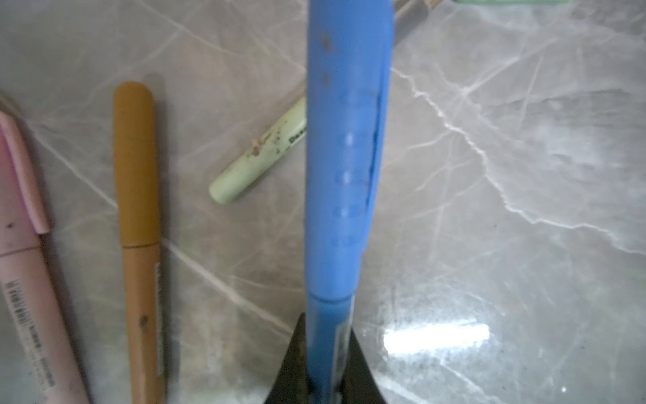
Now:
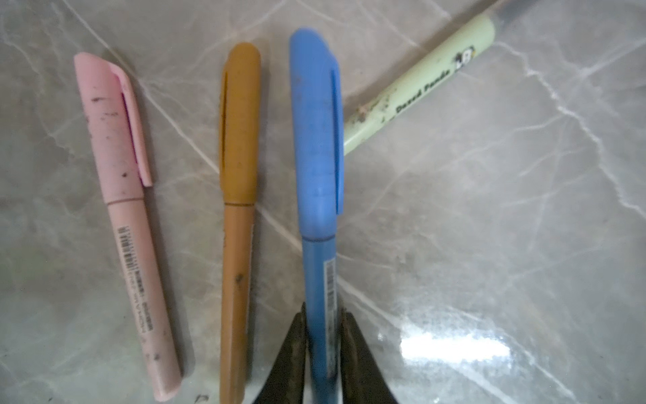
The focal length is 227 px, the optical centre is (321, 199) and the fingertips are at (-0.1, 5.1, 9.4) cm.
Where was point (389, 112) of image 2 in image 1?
[282, 144]
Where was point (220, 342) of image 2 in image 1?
[131, 389]
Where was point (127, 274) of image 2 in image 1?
[20, 331]
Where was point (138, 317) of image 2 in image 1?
[37, 374]
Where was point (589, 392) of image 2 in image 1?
[495, 384]
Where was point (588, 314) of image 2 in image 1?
[488, 313]
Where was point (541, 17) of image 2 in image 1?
[423, 42]
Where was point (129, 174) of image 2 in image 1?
[16, 224]
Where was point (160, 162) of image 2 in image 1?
[57, 205]
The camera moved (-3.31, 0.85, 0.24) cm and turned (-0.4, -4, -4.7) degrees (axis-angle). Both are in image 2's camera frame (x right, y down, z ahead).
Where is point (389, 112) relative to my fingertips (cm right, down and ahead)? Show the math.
In image 1: (282, 144)
Lens distortion: small
With the camera's turn undone = (282, 144) rotated by (0.4, 4, 4.7) degrees = (303, 140)
Parallax in x = 303 - 389 = -86 px
Pixels from centre = 303 - 321 = -18 px
Depth = (focal length · move right - pixels from centre · move ahead) / parallax = (227 · (-3.31) - (-18) · 0.24) / (-86) = (-751.37 - (-4.32)) / (-86) = -747.05 / (-86) = 8.7 cm
Right of the camera ≈ 2.6 cm
Down from the camera ≈ -3.1 cm
From the fingertips = (right, down, depth) - fingertips = (2.6, -3.1, 8.7) - (-0.1, 5.1, 9.4) = (2.7, -8.2, -0.7) cm
Is that point where the fingertips would close? no
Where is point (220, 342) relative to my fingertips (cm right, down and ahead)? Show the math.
In image 1: (131, 389)
Lens distortion: small
With the camera's turn undone = (131, 389) rotated by (0.4, 4, 4.7) degrees = (144, 361)
Parallax in x = 144 - 220 = -76 px
Pixels from centre = 144 - 321 = -177 px
Depth = (focal length · move right - pixels from centre · move ahead) / parallax = (227 · (-3.31) - (-177) · 0.24) / (-76) = (-751.37 - (-42.48)) / (-76) = -708.89 / (-76) = 9.3 cm
Right of the camera ≈ -4.1 cm
Down from the camera ≈ 5.5 cm
From the fingertips = (right, down, depth) - fingertips = (-4.1, 5.5, 9.3) - (-0.1, 5.1, 9.4) = (-4.0, 0.4, -0.1) cm
Is that point where the fingertips would close? maybe
